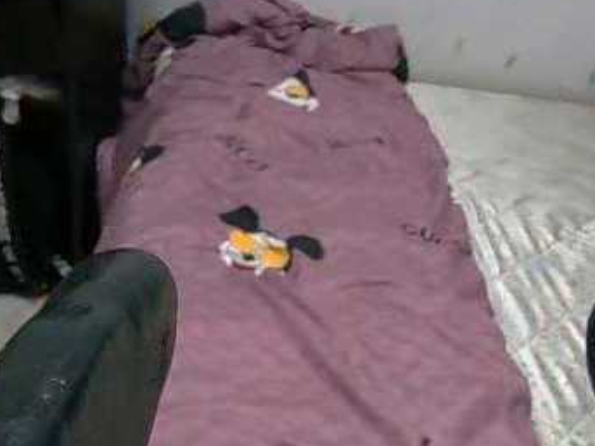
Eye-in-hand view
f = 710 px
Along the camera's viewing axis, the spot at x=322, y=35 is 52.6 inches out.
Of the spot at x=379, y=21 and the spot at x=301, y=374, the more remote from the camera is the spot at x=379, y=21.
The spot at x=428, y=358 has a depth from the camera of 25.1 inches.
